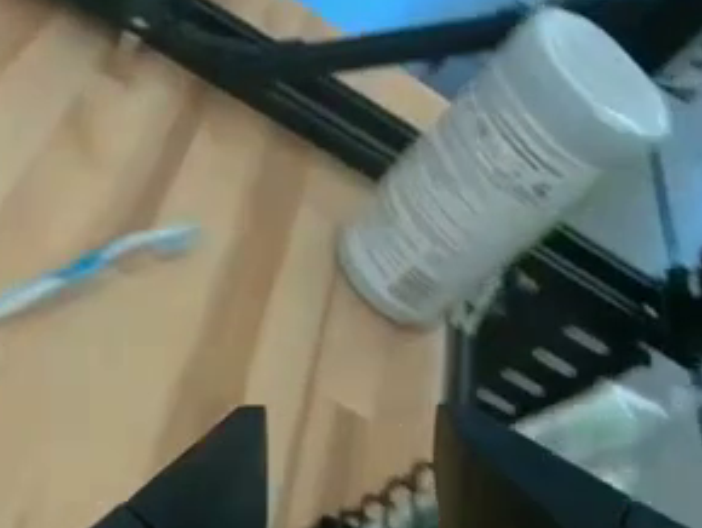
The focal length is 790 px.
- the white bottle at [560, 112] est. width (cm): 9.6
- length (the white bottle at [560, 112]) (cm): 22.7
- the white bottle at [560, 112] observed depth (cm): 43.3
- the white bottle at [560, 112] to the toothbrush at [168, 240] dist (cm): 24.3
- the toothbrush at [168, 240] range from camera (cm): 49.3
